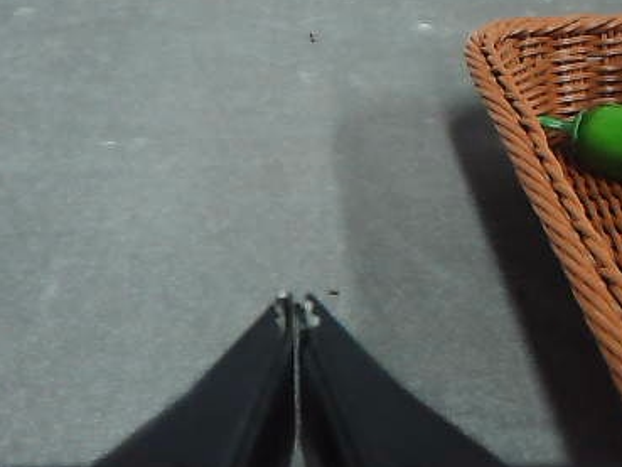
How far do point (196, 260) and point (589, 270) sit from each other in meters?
0.161

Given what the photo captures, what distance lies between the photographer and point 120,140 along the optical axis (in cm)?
39.8

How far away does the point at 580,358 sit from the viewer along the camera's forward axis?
278 mm

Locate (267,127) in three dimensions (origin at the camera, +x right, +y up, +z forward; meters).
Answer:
(-0.023, 0.057, 0.406)

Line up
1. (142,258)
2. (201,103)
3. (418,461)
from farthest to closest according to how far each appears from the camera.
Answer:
(201,103) → (142,258) → (418,461)

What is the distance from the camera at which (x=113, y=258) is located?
12.78 inches

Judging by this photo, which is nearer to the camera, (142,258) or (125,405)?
(125,405)

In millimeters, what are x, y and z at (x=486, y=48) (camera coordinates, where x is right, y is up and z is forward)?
(79, 83, 339)

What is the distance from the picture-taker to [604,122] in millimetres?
328

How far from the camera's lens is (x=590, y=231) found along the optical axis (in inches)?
9.51

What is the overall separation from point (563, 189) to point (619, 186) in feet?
0.297

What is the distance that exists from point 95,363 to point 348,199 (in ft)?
0.445

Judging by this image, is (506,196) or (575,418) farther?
(506,196)

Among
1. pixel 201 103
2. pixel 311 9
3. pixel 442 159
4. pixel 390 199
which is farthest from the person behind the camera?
pixel 311 9

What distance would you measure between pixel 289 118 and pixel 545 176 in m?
0.180

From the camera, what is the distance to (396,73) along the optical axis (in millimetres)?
453

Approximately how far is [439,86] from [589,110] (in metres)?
0.115

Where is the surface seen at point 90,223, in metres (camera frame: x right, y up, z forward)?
(-0.099, 0.005, 0.344)

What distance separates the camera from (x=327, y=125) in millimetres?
407

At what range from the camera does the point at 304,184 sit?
0.365 meters

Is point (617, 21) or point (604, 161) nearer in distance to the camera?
point (604, 161)

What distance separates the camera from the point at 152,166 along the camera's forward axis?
38.0 centimetres

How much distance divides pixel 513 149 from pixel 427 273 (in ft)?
0.207
